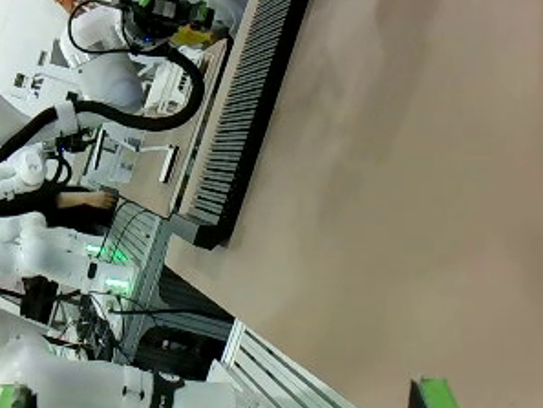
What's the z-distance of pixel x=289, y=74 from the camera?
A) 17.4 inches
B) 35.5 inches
B
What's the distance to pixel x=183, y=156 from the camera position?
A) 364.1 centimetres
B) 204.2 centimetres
B
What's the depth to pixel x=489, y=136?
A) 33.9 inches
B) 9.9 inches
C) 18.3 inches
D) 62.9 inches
C
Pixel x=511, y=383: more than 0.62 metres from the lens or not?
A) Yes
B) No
B
